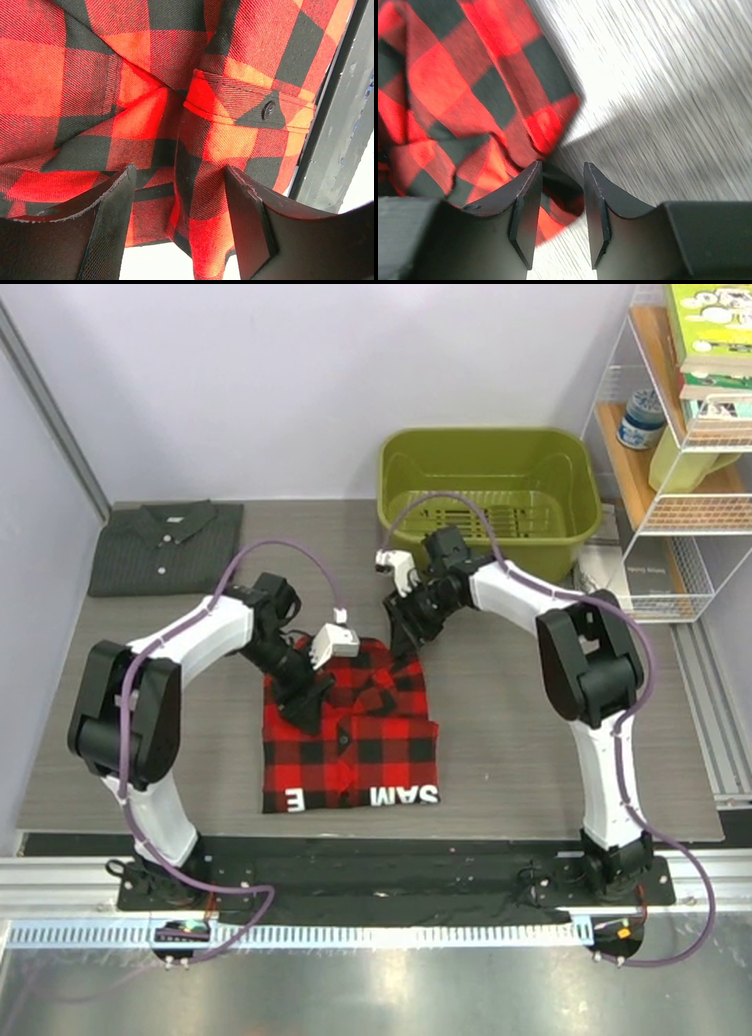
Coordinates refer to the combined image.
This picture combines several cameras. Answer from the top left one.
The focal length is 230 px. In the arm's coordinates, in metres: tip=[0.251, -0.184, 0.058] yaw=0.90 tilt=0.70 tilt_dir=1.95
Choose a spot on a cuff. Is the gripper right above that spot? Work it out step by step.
Cuff: pixel (251, 110)
Where the gripper would land: (182, 169)
Gap right in the picture ~ 0.038 m
Gap up in the picture ~ 0.038 m
Picture right, in the arm's axes = (cos(yaw), sin(yaw)) = (cos(0.90), sin(0.90)) = (0.622, 0.783)
Picture up, in the arm's axes = (-sin(yaw), cos(yaw)) = (-0.783, 0.622)
Move = gap right * picture right + gap up * picture up = 0.038 * (0.622, 0.783) + 0.038 * (-0.783, 0.622) = (-0.006, 0.053) m
New position = tip + move = (0.251, -0.184) + (-0.006, 0.053) = (0.245, -0.131) m
Length of the move = sqrt((-0.006)**2 + 0.053**2) = 0.053 m
Lined up (within 0.02 m)? 0.053 >= 0.02, so no
